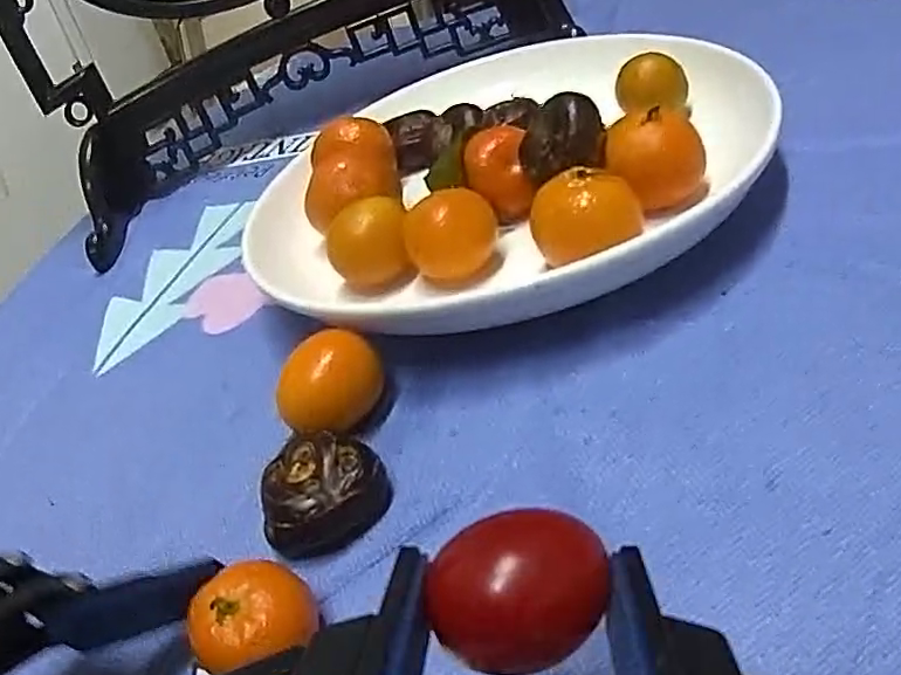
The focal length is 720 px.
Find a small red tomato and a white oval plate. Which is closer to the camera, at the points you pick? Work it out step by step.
Small red tomato: at (517, 587), depth ≈ 10.6 cm
White oval plate: at (733, 96), depth ≈ 31.1 cm
Compare the depths: 10.6 < 31.1
Answer: small red tomato
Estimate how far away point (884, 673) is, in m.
0.141
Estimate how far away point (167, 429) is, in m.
0.292
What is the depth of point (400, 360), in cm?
27.6
